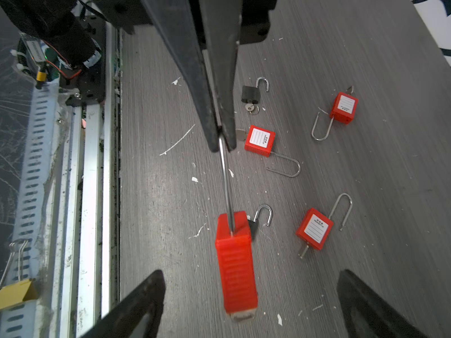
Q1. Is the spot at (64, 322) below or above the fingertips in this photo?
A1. below

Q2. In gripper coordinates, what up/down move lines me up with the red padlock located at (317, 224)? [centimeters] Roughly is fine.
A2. down: 11 cm

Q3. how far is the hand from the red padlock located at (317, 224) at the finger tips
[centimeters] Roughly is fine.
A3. approx. 22 cm

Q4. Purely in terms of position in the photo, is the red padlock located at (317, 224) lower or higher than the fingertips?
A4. higher

